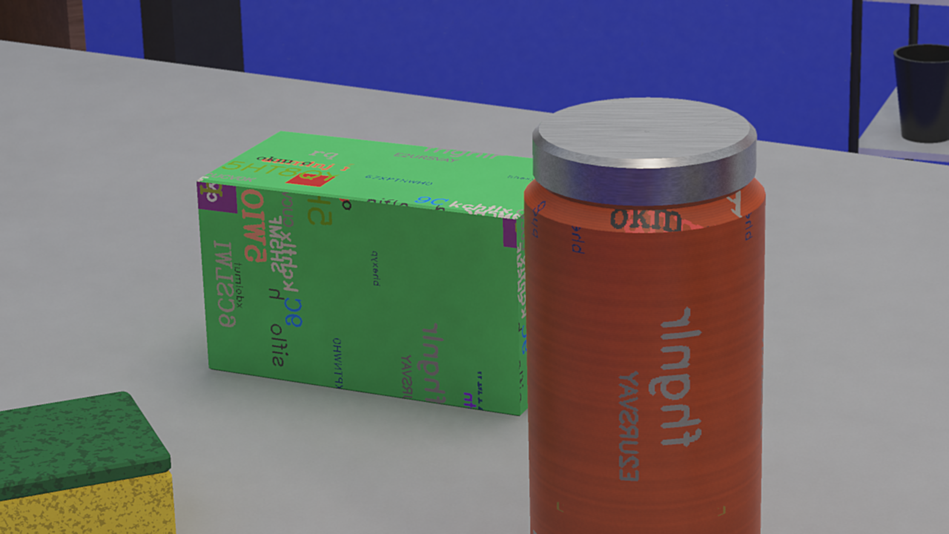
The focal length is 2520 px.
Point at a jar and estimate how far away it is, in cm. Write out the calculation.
Position in the image: (645, 320)
Opposite edges: (526, 315), (764, 315)
Apparent size = 764 - 526 = 238 px
Actual size ~ 6.9 cm
Depth = focal length * actual size / apparent size = 2520 * 6.9 / 238 = 73.1 cm
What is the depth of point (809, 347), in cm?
97.0
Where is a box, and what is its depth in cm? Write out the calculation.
Position in the image: (369, 269)
Opposite edges: (351, 390), (378, 141)
Apparent size = sqrt((378 - 351)**2 + (390 - 141)**2) = 250 px
Actual size ~ 9.9 cm
Depth = focal length * actual size / apparent size = 2520 * 9.9 / 250 = 99.8 cm
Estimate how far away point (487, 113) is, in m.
1.277
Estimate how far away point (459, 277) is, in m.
0.905
